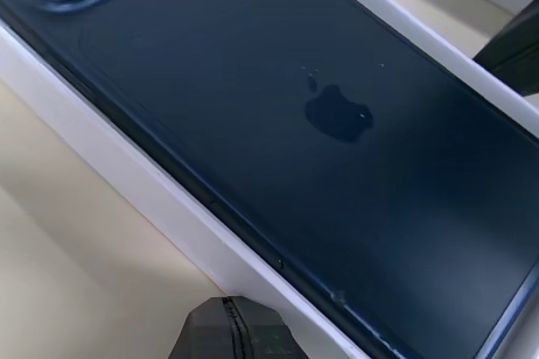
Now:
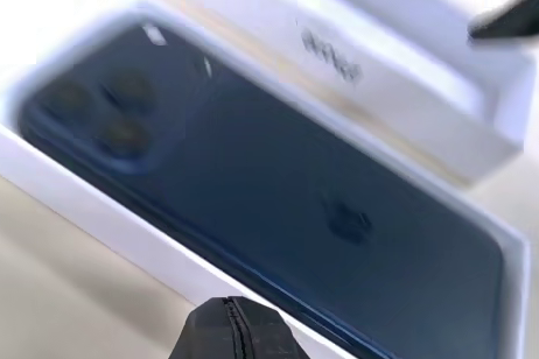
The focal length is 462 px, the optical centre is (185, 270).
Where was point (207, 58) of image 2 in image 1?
out of view
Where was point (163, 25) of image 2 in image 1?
out of view
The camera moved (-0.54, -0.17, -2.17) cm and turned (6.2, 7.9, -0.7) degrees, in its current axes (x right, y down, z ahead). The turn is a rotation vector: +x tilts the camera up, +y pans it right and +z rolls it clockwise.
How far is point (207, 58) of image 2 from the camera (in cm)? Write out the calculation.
Same point in image 1: out of view, so can't triangulate
Depth by eye: about 16.0 cm
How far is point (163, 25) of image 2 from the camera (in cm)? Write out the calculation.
Same point in image 1: out of view, so can't triangulate
Depth by eye: about 16.3 cm
